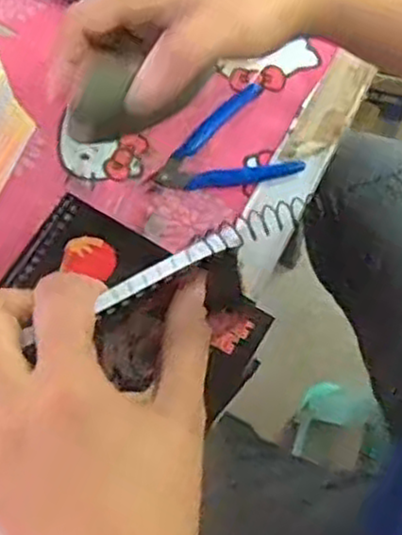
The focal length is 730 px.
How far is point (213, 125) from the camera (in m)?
0.577
